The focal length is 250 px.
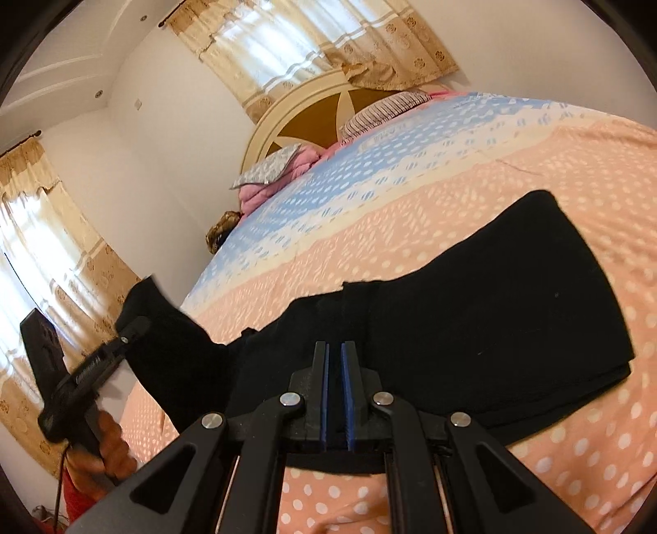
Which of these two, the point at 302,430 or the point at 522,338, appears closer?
the point at 302,430

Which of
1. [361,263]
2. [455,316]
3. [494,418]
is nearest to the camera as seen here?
[494,418]

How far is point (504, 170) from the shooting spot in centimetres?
26.3

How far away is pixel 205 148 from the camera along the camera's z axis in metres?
1.722

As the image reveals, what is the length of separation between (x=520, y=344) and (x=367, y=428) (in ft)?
0.338

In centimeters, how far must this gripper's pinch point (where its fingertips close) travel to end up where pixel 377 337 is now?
4.4

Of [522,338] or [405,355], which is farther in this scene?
[405,355]

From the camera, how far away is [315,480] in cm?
14.4

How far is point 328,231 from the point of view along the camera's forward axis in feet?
1.556

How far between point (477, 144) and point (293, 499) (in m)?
0.579

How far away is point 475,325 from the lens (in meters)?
0.127

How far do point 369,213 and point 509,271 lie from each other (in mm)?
314

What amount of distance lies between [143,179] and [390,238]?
2396 millimetres

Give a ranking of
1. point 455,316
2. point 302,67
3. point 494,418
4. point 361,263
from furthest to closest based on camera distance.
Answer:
1. point 302,67
2. point 361,263
3. point 455,316
4. point 494,418

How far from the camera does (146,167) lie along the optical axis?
173.7 cm

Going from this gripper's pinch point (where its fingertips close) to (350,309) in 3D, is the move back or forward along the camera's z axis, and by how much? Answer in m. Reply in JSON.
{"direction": "forward", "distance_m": 0.058}

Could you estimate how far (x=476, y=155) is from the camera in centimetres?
34.7

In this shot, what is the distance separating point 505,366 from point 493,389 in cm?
1.4

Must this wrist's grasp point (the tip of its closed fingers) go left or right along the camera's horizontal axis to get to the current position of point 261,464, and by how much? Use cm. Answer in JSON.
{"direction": "left", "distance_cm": 1.7}

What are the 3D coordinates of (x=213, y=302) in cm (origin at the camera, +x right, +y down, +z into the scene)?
(-31.5, 5.0, 63.3)

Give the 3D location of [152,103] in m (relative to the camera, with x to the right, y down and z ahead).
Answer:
(-1.611, -1.629, 1.411)

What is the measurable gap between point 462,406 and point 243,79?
2142 millimetres

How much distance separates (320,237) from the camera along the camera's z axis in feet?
1.549

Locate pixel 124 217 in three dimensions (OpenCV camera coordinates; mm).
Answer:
(-1606, -514, 1441)

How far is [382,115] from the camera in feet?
4.003

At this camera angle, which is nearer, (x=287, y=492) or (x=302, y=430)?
(x=302, y=430)

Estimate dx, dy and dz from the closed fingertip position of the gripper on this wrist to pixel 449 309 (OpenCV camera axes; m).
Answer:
(0.071, -0.021, 0.012)
